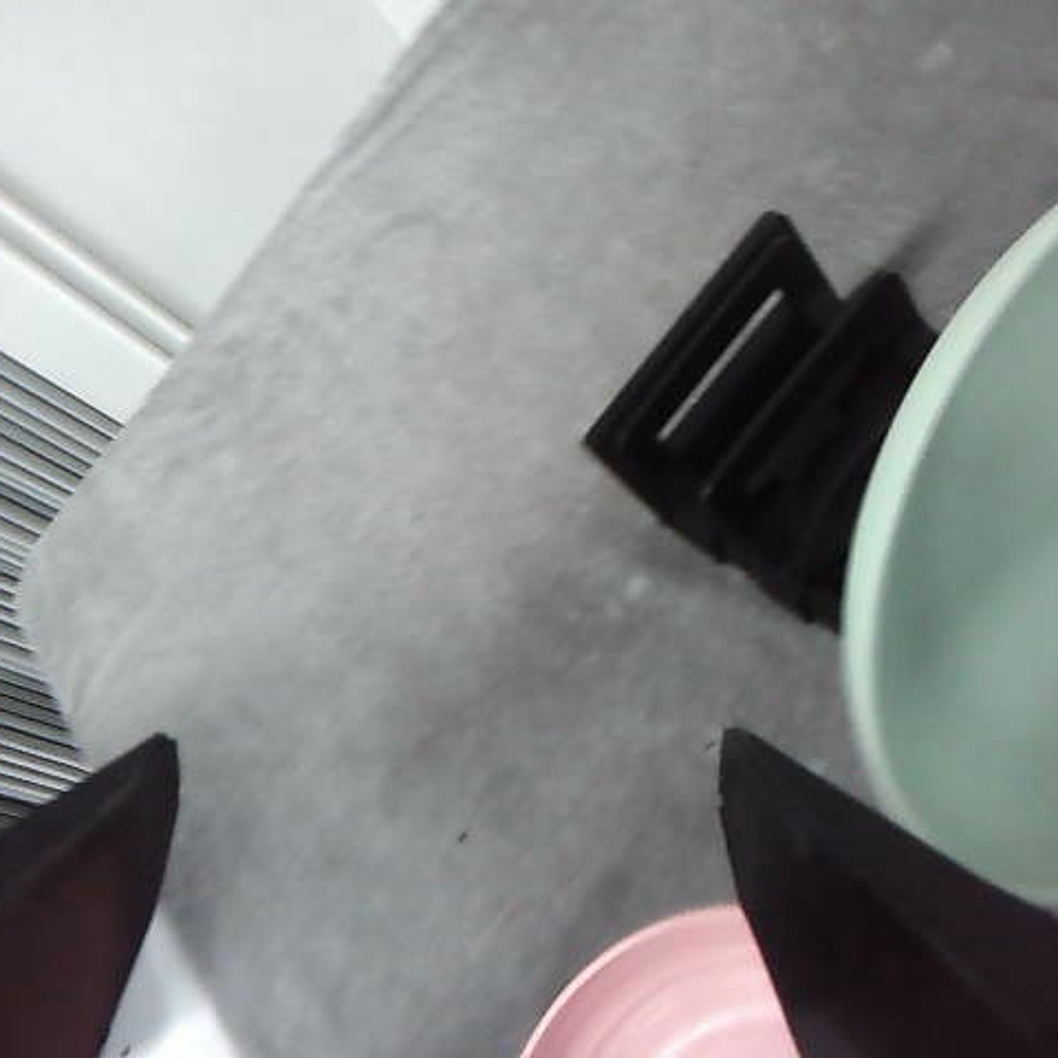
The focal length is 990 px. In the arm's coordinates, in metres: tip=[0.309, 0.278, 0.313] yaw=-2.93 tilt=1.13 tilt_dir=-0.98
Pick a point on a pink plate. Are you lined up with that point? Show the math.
Pink plate: at (679, 990)
Where the gripper would land if it went straight down: (999, 1052)
Error right in the picture ≈ -0.092 m
Error up in the picture ≈ 0.025 m
Picture right, in the arm's axes = (cos(yaw), sin(yaw)) = (cos(-2.93), sin(-2.93)) = (-0.978, -0.210)
Picture up, in the arm's axes = (-sin(yaw), cos(yaw)) = (0.210, -0.978)
Move = error right · picture right + error up · picture up = -0.092 · (-0.978, -0.210) + 0.025 · (0.210, -0.978) = (0.095, -0.005) m
Target = tip + move = (0.309, 0.278) + (0.095, -0.005) = (0.404, 0.273) m
Distance to move = √(0.095² + (-0.005)²) = 0.095 m
Lined up (within 0.02 m)? 0.095 ≥ 0.02, so no
